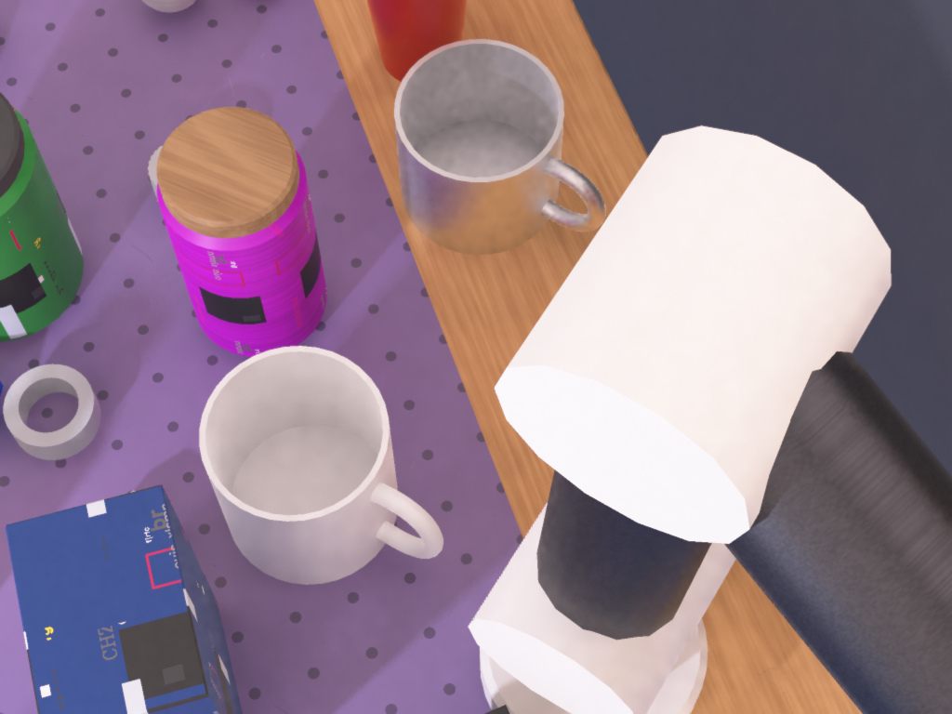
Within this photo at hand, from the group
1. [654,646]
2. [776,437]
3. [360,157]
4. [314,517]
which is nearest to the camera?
[776,437]

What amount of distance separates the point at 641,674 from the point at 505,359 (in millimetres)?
268

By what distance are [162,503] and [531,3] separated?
0.46m

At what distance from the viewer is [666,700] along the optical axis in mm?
837

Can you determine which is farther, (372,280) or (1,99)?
(372,280)

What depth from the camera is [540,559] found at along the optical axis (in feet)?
2.36

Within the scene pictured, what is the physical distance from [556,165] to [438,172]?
0.06 metres

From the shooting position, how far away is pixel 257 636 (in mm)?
888

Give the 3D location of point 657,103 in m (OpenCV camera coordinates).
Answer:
(0.175, -0.243, 1.669)

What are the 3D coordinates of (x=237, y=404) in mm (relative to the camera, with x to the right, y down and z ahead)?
(-120, 24, 871)

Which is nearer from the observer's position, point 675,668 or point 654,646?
point 654,646

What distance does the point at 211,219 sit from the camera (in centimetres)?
82.5

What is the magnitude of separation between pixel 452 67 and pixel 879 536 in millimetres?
533

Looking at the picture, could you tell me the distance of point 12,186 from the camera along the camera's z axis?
85.6 cm

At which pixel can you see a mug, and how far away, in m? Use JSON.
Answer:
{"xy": [305, 462], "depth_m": 0.924}

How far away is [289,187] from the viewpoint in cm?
83.4

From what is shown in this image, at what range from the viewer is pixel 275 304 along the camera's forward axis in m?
0.90

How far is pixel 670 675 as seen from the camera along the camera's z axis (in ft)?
2.76
